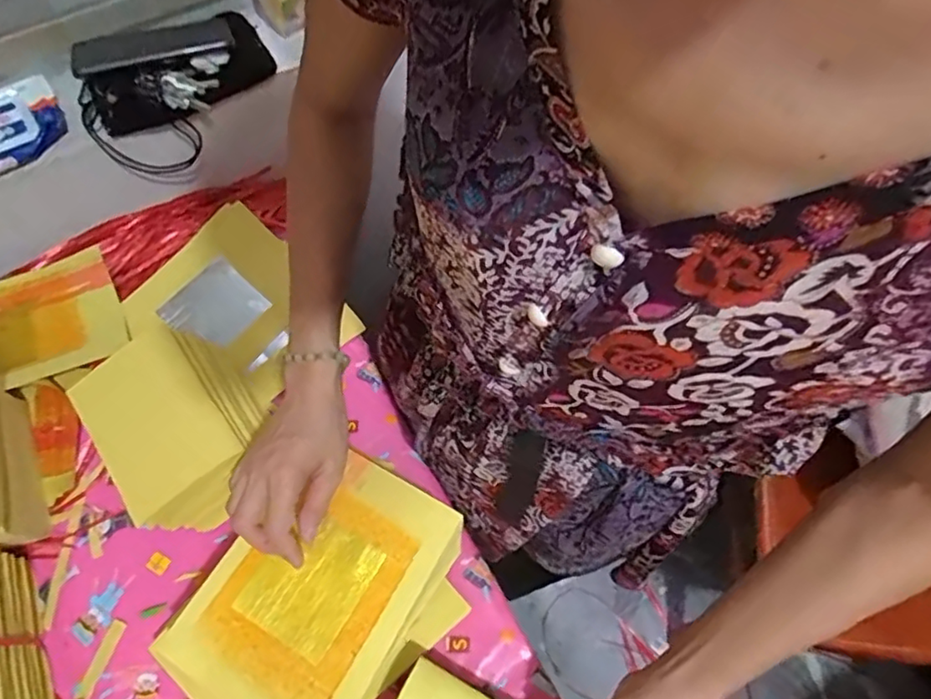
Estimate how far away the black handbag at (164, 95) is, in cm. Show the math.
Edges: (78, 77), (271, 77)
Actual size: about 22.0 cm
Size in pixels = 271 - 78 = 193 px
Focal length: about 600 px
Depth = focal length * actual size / size in pixels = 600 * 22.0 / 193 = 68.4 cm
